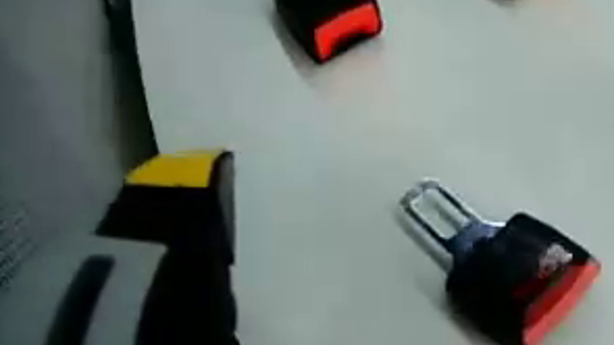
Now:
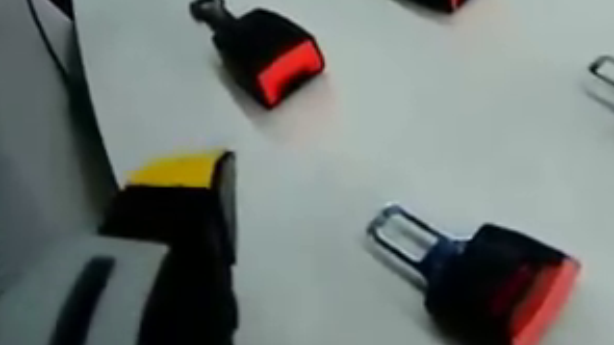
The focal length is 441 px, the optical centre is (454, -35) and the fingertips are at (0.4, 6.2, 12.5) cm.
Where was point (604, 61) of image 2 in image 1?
out of view
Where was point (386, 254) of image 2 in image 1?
[416, 228]
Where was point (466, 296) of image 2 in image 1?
[489, 281]
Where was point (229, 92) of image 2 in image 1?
[281, 41]
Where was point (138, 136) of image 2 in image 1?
[178, 74]
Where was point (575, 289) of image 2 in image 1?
[593, 288]
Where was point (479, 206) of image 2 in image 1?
[518, 194]
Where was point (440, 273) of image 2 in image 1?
[466, 255]
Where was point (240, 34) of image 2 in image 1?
out of view
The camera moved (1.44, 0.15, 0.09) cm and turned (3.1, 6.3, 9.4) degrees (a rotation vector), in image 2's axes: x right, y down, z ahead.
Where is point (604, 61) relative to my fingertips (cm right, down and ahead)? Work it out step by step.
Match in image 1: out of view, so can't triangulate
Depth ≈ 24.6 cm
Right of the camera ≈ 8.9 cm
Down from the camera ≈ 5.7 cm
From the fingertips = (right, down, depth) - fingertips = (8.9, 5.7, 24.6) - (0.4, 6.2, 12.5) = (8.5, -0.5, 12.1) cm
Would closing now pinch that exact spot? no
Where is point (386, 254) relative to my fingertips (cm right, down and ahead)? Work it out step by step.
Match in image 1: (416, 228)
Lens distortion: too large to triangulate
Depth ≈ 16.2 cm
Right of the camera ≈ -3.0 cm
Down from the camera ≈ 12.8 cm
From the fingertips = (right, down, depth) - fingertips = (-3.0, 12.8, 16.2) - (0.4, 6.2, 12.5) = (-3.4, 6.6, 3.7) cm
Would closing now pinch that exact spot? no
